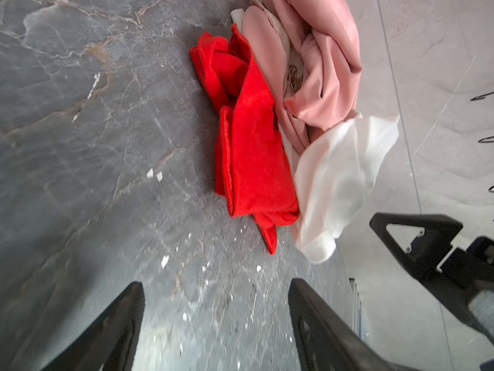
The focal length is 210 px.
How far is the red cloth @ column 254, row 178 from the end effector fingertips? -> 97 mm.
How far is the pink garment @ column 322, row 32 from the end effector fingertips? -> 230 mm.
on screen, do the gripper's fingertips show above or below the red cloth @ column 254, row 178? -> Below.
